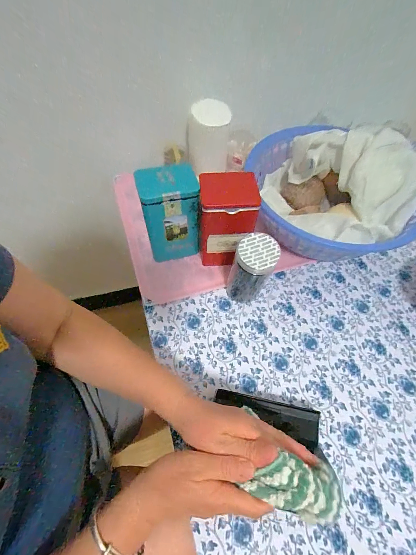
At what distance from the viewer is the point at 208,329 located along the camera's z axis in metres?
0.409

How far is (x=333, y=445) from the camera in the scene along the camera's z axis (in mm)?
323

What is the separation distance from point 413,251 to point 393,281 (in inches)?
3.87

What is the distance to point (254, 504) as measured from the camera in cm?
20.4

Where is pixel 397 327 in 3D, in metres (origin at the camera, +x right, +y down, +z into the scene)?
(0.319, 0.088, 0.424)

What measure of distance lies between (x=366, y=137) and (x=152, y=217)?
39.2 centimetres

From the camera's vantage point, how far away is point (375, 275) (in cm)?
48.2

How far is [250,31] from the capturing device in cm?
30.8

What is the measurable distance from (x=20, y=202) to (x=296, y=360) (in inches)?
26.27

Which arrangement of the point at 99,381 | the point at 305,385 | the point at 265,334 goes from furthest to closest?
the point at 265,334, the point at 305,385, the point at 99,381

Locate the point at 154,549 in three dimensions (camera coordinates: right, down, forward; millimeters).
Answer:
(-64, 324, 275)

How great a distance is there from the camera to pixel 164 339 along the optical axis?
1.303ft

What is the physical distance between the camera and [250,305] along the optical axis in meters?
0.435

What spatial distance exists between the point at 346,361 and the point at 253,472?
25.3 centimetres

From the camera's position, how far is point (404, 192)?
18.30 inches

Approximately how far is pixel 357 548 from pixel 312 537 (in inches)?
2.08

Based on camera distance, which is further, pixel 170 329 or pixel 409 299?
pixel 409 299

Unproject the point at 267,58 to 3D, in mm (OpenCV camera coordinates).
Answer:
(79, -286, 370)

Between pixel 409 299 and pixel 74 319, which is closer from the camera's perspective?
pixel 74 319

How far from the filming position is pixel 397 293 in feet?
1.523

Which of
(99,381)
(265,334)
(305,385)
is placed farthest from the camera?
(265,334)

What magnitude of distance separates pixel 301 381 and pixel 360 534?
0.588ft

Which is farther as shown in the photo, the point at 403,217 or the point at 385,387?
the point at 403,217
